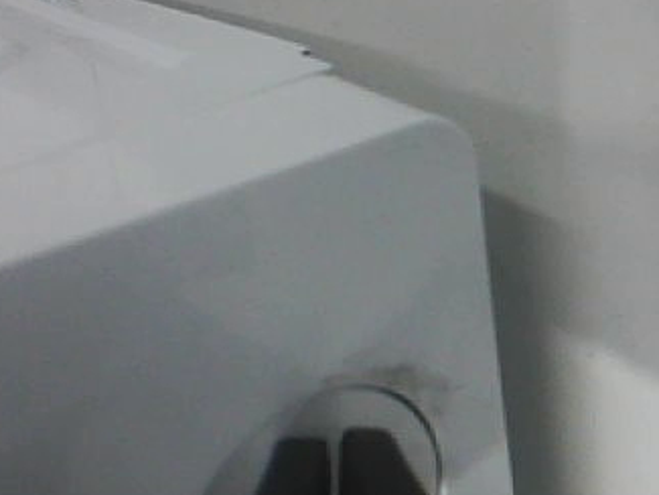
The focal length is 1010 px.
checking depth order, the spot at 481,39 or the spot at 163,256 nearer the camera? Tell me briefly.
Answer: The spot at 163,256.
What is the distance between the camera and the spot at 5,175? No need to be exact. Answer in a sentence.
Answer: Its depth is about 0.12 meters.
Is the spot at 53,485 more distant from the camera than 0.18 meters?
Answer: no
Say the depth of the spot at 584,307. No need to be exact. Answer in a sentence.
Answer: The spot at 584,307 sits about 0.14 meters away.
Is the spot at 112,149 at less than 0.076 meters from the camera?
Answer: no
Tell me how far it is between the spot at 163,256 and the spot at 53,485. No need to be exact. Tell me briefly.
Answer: Around 0.03 meters.
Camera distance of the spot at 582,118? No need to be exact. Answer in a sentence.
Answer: It's about 0.13 meters away.
